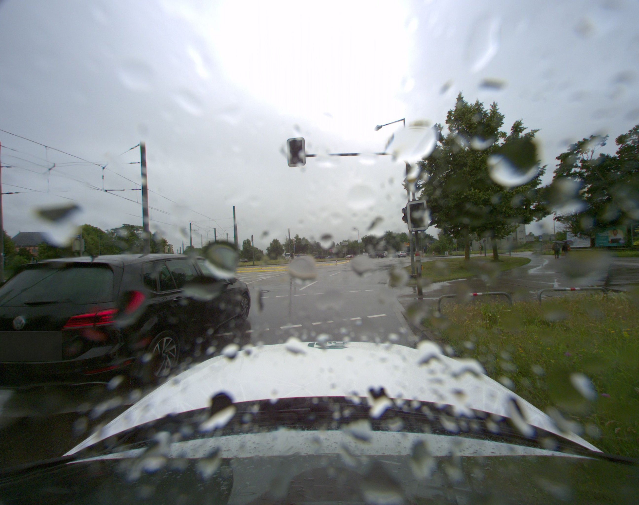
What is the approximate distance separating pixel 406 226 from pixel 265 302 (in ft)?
17.4

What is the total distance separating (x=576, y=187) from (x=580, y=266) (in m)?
32.0

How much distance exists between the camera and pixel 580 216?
112 ft

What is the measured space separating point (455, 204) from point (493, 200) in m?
2.03

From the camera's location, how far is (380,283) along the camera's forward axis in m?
11.9

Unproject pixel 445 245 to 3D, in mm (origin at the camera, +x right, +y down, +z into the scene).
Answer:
(33074, -1574, 65102)

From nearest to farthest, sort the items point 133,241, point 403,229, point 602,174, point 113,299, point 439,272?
1. point 113,299
2. point 403,229
3. point 439,272
4. point 602,174
5. point 133,241

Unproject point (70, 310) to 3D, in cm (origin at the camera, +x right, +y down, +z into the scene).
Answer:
(-226, 52, 213)

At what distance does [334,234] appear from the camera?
4565 centimetres

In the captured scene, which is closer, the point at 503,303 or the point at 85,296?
the point at 85,296

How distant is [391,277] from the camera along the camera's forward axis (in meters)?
13.1

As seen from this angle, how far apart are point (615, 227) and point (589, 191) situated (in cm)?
763

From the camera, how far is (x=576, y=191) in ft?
114

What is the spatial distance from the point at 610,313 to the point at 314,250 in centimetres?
3170

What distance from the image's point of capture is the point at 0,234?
551 inches

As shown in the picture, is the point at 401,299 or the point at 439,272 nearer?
the point at 401,299

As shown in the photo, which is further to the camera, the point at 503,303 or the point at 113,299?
the point at 503,303

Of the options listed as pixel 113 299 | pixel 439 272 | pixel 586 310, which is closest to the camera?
pixel 113 299

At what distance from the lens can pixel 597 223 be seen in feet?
108

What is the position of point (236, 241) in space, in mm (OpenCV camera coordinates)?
(-12728, -1415, 34724)

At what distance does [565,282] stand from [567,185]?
137 ft

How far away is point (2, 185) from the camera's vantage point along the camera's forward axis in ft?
46.4

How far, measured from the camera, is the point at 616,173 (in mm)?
34078
